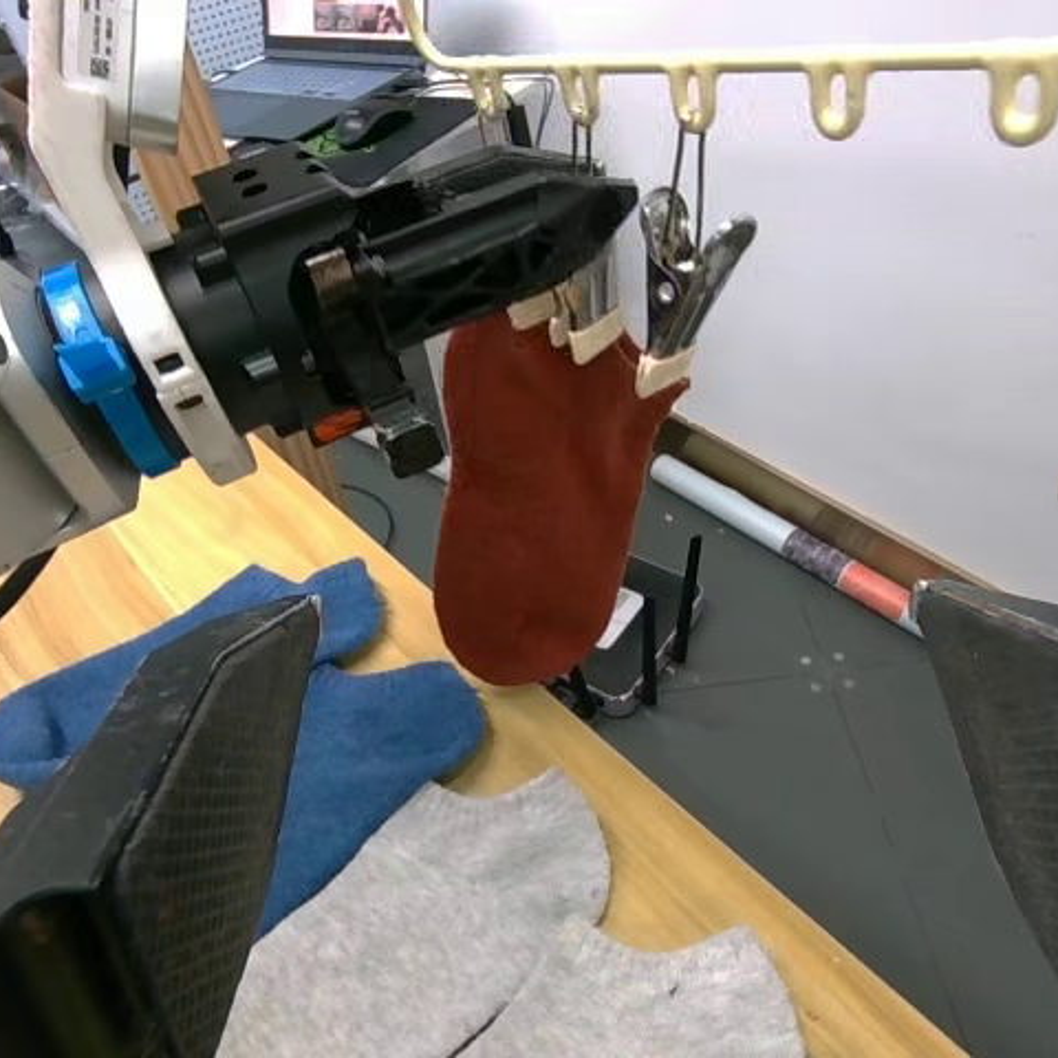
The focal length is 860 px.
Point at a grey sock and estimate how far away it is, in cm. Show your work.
Position in the image: (422, 937)
Edge pixels: (346, 866), (490, 1019)
Apparent span = sqrt((490 - 346)^2 + (1019 - 866)^2) = 210 px
True span ≈ 7.4 cm
Distance from the camera = focal length * true span / apparent span = 860 * 7.4 / 210 = 30.3 cm
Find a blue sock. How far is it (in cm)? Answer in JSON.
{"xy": [382, 732], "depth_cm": 35.5}
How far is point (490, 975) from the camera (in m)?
0.283
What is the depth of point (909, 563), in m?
1.116
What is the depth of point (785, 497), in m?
1.225
